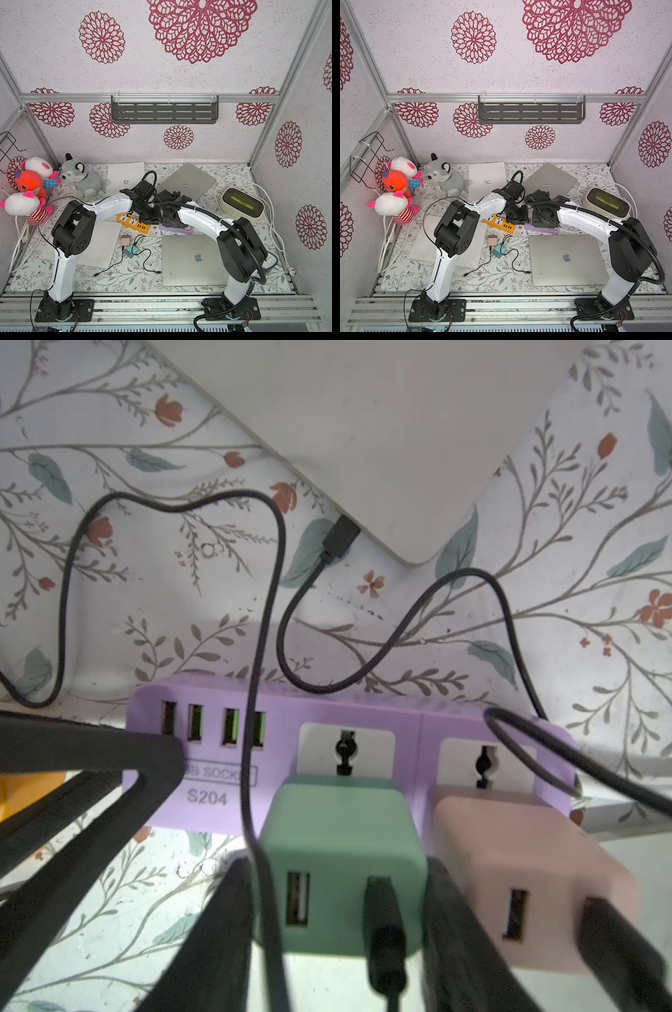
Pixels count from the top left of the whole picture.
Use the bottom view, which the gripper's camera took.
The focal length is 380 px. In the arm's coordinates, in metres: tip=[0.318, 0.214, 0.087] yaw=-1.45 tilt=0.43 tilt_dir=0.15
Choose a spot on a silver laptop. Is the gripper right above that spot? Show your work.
Silver laptop: pixel (386, 426)
Going straight down, the gripper lands at: (339, 884)
Offset right in the picture ≈ 0.016 m
Offset up in the picture ≈ 0.138 m
Picture right, in the arm's axes = (cos(yaw), sin(yaw)) = (cos(-1.45), sin(-1.45)) = (0.121, -0.993)
Picture up, in the arm's axes = (-sin(yaw), cos(yaw)) = (0.993, 0.121)
Move = offset right × picture right + offset up × picture up = 0.016 × (0.121, -0.993) + 0.138 × (0.993, 0.121) = (0.139, 0.001) m
Target = tip + move = (0.318, 0.214) + (0.139, 0.001) = (0.457, 0.215) m
Distance to move = √(0.139² + 0.001²) = 0.139 m
Lined up (within 0.02 m)? 0.139 ≥ 0.02, so no
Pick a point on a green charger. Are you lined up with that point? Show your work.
Green charger: pixel (339, 834)
Going straight down, the gripper lands at: (339, 884)
Offset right in the picture ≈ 0.000 m
Offset up in the picture ≈ 0.015 m
Picture right, in the arm's axes = (cos(yaw), sin(yaw)) = (cos(-1.45), sin(-1.45)) = (0.121, -0.993)
Picture up, in the arm's axes = (-sin(yaw), cos(yaw)) = (0.993, 0.121)
Move = offset right × picture right + offset up × picture up = 0.000 × (0.121, -0.993) + 0.015 × (0.993, 0.121) = (0.015, 0.002) m
Target = tip + move = (0.318, 0.214) + (0.015, 0.002) = (0.333, 0.216) m
Distance to move = √(0.015² + 0.002²) = 0.015 m
Lined up (within 0.02 m)? 0.015 < 0.02, so yes
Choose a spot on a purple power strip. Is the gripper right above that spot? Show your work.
Purple power strip: pixel (410, 717)
Going straight down, the gripper lands at: (339, 884)
Offset right in the picture ≈ 0.024 m
Offset up in the picture ≈ 0.034 m
Picture right, in the arm's axes = (cos(yaw), sin(yaw)) = (cos(-1.45), sin(-1.45)) = (0.121, -0.993)
Picture up, in the arm's axes = (-sin(yaw), cos(yaw)) = (0.993, 0.121)
Move = offset right × picture right + offset up × picture up = 0.024 × (0.121, -0.993) + 0.034 × (0.993, 0.121) = (0.037, -0.020) m
Target = tip + move = (0.318, 0.214) + (0.037, -0.020) = (0.355, 0.194) m
Distance to move = √(0.037² + (-0.020)²) = 0.042 m
Lined up (within 0.02 m)? 0.042 ≥ 0.02, so no
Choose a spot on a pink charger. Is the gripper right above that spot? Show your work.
Pink charger: pixel (527, 863)
Going straight down, the gripper lands at: (339, 884)
Offset right in the picture ≈ 0.046 m
Offset up in the picture ≈ 0.006 m
Picture right, in the arm's axes = (cos(yaw), sin(yaw)) = (cos(-1.45), sin(-1.45)) = (0.121, -0.993)
Picture up, in the arm's axes = (-sin(yaw), cos(yaw)) = (0.993, 0.121)
Move = offset right × picture right + offset up × picture up = 0.046 × (0.121, -0.993) + 0.006 × (0.993, 0.121) = (0.012, -0.045) m
Target = tip + move = (0.318, 0.214) + (0.012, -0.045) = (0.330, 0.169) m
Distance to move = √(0.012² + (-0.045)²) = 0.047 m
Lined up (within 0.02 m)? 0.047 ≥ 0.02, so no
